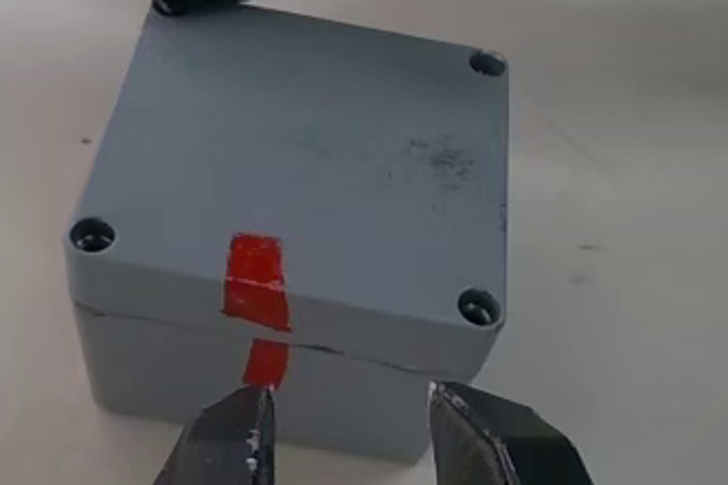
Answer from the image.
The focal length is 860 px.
What's the lid's width? Answer: 7.5 centimeters
Compute the depth of the lid in camera coordinates. Answer: 15.8 centimeters
